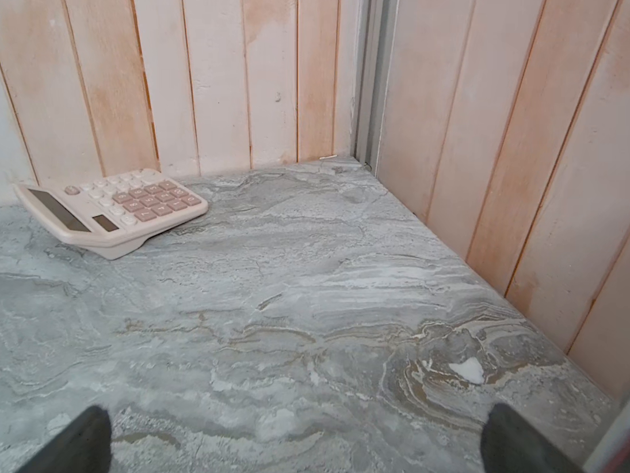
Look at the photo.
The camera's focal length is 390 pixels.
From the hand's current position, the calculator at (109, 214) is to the left.
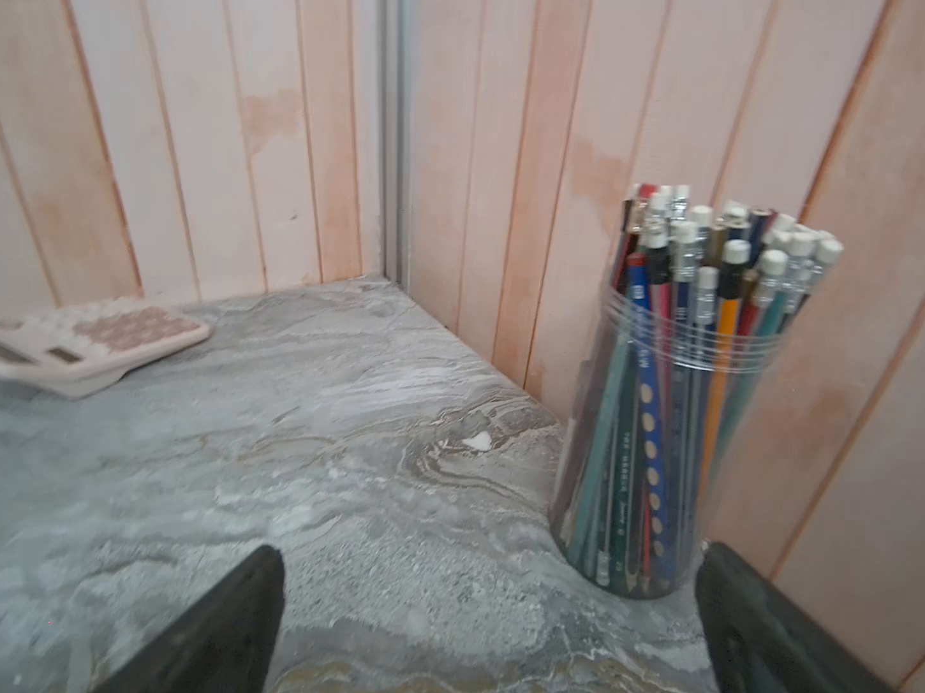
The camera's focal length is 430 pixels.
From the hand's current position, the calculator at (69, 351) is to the left.
